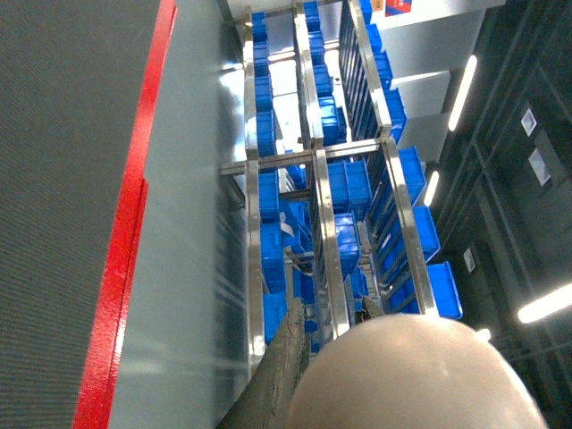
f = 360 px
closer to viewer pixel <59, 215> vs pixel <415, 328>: pixel <415, 328>
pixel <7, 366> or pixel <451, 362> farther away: pixel <7, 366>
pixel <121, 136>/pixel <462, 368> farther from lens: pixel <121, 136>
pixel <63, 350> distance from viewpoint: 19.0 cm
